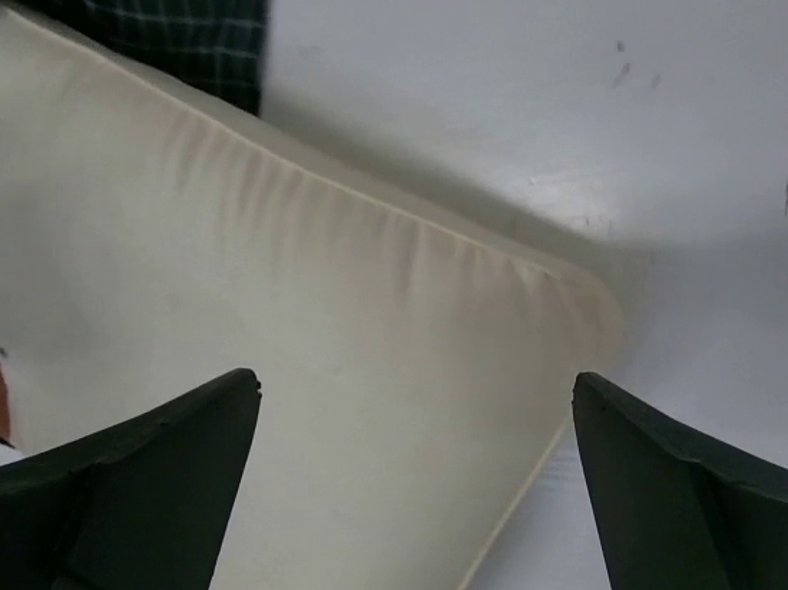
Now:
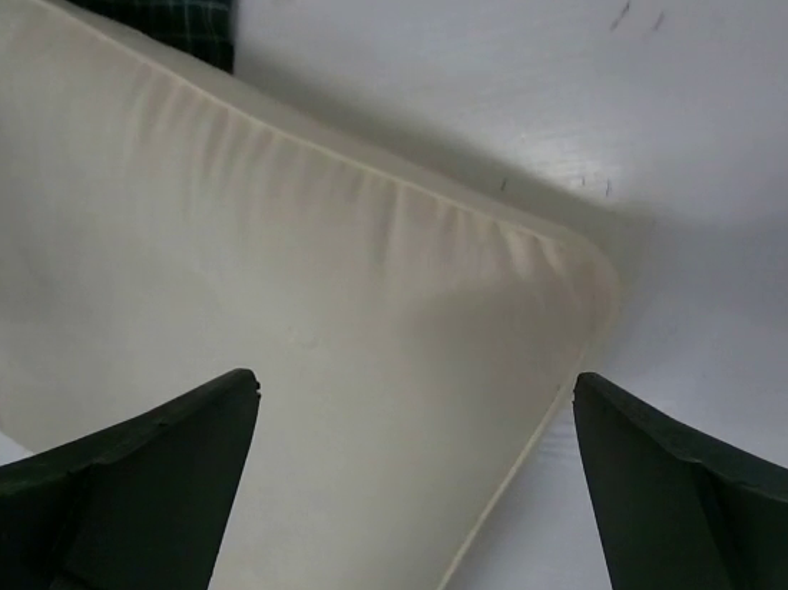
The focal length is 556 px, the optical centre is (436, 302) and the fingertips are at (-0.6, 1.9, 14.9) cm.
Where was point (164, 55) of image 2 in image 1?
[198, 100]
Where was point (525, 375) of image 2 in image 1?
[533, 400]
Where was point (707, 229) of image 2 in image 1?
[701, 264]
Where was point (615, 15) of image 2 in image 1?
[616, 73]
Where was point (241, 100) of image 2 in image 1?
[272, 143]
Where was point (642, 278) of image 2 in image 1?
[642, 309]
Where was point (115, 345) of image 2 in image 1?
[141, 371]
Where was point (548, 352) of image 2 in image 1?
[555, 378]
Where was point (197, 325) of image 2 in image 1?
[223, 352]
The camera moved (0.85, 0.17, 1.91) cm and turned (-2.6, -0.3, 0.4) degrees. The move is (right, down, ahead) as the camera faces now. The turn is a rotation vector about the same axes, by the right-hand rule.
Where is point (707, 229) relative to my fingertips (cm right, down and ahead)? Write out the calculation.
Same point in image 1: (701, 264)
Lens distortion: small
With the camera's turn undone = (701, 264) rotated by (2.6, 0.3, -0.4) degrees = (705, 237)
Parallax in y = 237 − 229 = 8 px, too small to triangulate
Depth by eye ≈ 22.7 cm
Right of the camera = (x − centre x) × depth / focal length = (707 − 436) × 22.7 / 556 = 11.1 cm
Down from the camera = (y − centre y) × depth / focal length = (229 − 302) × 22.7 / 556 = -3.0 cm
Offset = (right, down, depth) − fingertips = (11.1, -3.0, 22.7) − (-0.6, 1.9, 14.9) = (11.7, -4.9, 7.8) cm
Between the fingers? no
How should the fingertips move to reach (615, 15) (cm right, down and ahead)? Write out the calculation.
Same point in image 1: (616, 73)
Lens distortion: small
With the camera's turn undone = (616, 73) rotated by (2.6, 0.3, -0.4) degrees = (621, 41)
Parallax in y = 41 − 15 = 26 px
Pixels from centre = 41 − 302 = -261 px
Depth = (focal length × move down − pixels from centre × move ahead) / parallax = (556 × 0.17 − (-261) × 1.91) / 26 = (94.52 − (-498.51)) / 26 = 593.03 / 26 = 22.8 cm
Right of the camera = (x − centre x) × depth / focal length = (615 − 436) × 22.8 / 556 = 7.3 cm
Down from the camera = (y − centre y) × depth / focal length = (15 − 302) × 22.8 / 556 = -11.8 cm
Offset = (right, down, depth) − fingertips = (7.3, -11.8, 22.8) − (-0.6, 1.9, 14.9) = (7.9, -13.7, 7.9) cm
Between the fingers? no
